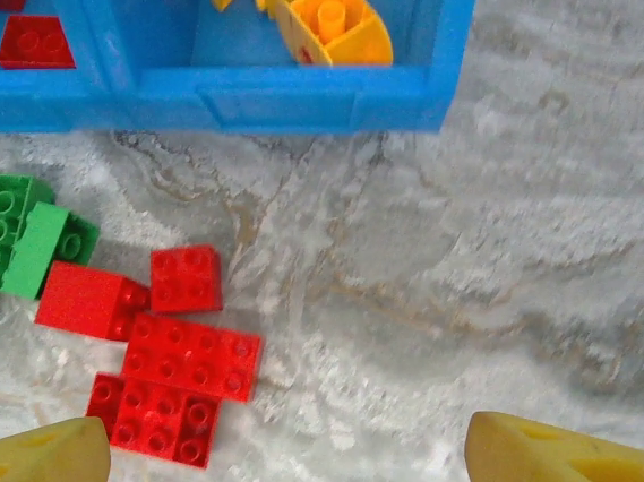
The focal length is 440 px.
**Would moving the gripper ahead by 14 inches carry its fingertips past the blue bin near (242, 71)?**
yes

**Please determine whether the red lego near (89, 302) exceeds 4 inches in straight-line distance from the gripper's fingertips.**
yes

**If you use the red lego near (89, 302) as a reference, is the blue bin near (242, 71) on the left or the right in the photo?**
right

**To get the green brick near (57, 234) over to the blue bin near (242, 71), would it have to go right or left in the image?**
right

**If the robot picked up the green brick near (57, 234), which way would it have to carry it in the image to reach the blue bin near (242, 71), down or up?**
up

